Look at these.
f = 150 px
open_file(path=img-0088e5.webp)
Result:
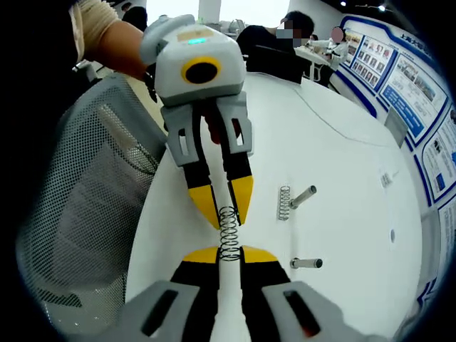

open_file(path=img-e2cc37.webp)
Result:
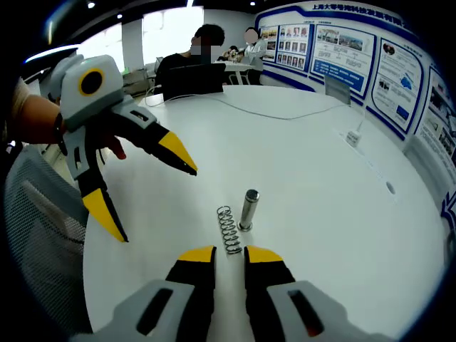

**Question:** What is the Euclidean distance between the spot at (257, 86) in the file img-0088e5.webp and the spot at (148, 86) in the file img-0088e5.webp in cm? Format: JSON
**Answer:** {"value_cm": 34.2}

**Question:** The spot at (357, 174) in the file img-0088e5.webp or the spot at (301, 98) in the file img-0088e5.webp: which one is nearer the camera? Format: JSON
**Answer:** {"value": "spot at (357, 174) in the file img-0088e5.webp"}

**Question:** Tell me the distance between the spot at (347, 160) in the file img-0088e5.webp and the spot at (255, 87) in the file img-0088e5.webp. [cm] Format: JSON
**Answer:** {"value_cm": 33.1}

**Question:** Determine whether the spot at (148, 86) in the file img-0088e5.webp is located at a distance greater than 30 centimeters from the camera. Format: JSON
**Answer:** {"value": false}

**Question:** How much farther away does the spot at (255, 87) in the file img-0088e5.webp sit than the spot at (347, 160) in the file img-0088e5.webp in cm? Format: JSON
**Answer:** {"value_cm": 10.0}

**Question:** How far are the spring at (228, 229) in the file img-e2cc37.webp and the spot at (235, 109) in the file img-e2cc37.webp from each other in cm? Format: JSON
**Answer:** {"value_cm": 32.4}

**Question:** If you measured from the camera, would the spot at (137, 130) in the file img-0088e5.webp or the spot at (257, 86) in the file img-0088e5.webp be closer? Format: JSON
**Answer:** {"value": "spot at (137, 130) in the file img-0088e5.webp"}

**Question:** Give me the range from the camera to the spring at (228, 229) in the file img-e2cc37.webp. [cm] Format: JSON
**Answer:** {"value_cm": 15.3}

